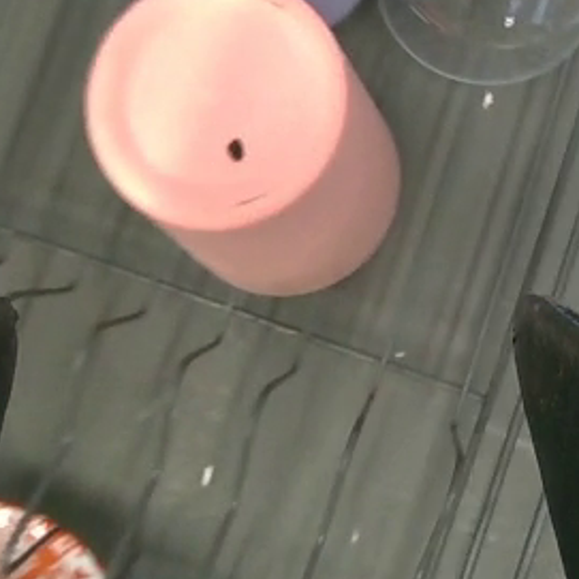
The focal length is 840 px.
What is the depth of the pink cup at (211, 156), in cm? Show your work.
True size ≈ 5.7 cm
Edge pixels: (133, 204), (352, 71)
Apparent size = sqrt((352 - 133)^2 + (204 - 71)^2) = 256 px
Distance = focal length * true size / apparent size = 840 * 5.7 / 256 = 18.7 cm
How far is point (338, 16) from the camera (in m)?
0.315
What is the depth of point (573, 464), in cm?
12.1
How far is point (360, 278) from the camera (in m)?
0.332
